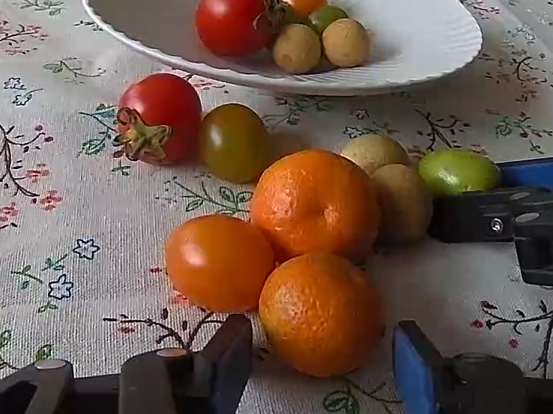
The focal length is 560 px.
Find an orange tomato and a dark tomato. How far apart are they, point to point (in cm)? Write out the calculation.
Orange tomato: pixel (218, 263), depth ≈ 15.9 cm
Dark tomato: pixel (232, 138), depth ≈ 20.6 cm
Offset in the image plane ≈ 4.1 cm
Depth offset = 20.6 - 15.9 = 4.7 cm
Distance = √(offset in the image plane² + depth offset²) = √(4.1² + 4.7²) = 6.2 cm
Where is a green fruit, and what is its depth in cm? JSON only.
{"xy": [457, 173], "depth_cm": 20.2}
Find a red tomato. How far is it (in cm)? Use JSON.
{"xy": [159, 117], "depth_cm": 20.0}
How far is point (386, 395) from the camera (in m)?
0.157
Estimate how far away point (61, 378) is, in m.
0.087
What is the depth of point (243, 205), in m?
0.208
